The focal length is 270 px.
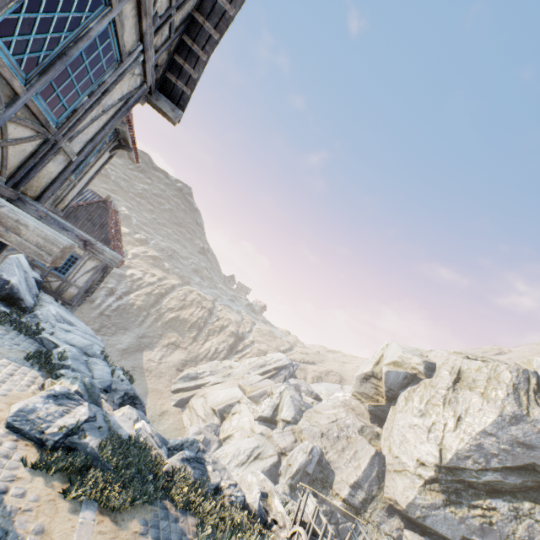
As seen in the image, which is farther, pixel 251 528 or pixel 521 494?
pixel 521 494

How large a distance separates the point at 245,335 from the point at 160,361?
2375cm

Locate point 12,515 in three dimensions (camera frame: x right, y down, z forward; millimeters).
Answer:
(-3931, 3751, 4117)

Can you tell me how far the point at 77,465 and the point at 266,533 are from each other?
4.77 meters

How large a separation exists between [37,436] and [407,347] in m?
35.3

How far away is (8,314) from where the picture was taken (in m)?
9.44

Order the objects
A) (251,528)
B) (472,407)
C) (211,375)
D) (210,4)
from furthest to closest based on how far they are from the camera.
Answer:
(211,375), (472,407), (251,528), (210,4)

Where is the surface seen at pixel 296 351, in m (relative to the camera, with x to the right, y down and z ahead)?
(6.27, 19.22, 63.72)

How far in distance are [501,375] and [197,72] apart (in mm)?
29152

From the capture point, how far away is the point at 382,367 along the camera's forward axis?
30016mm

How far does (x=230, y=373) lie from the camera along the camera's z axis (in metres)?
39.2

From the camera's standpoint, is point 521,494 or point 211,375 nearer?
point 521,494

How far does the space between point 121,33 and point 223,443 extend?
102 ft

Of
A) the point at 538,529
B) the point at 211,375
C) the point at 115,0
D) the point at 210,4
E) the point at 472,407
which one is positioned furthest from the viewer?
the point at 211,375

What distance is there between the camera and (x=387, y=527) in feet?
65.2

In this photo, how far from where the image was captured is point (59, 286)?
47.7 feet

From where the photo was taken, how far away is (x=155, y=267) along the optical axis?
196 feet

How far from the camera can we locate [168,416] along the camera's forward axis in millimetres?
29219

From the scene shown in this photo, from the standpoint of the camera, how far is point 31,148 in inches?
134

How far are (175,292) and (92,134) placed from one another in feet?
176

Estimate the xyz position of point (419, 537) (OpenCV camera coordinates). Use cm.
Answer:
(1033, 1848, 1862)

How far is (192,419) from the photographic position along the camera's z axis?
2986 cm

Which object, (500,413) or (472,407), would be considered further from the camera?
(472,407)
